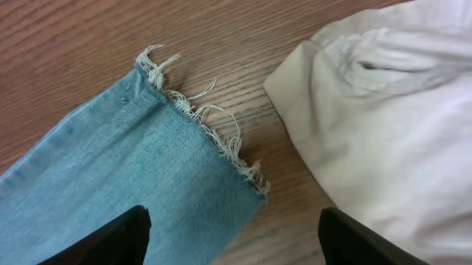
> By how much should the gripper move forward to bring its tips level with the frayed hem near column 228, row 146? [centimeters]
8.6 centimeters or so.
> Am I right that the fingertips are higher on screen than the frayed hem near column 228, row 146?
No.
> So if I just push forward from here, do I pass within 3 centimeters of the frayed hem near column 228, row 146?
Yes
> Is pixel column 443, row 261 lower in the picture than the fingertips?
Yes.
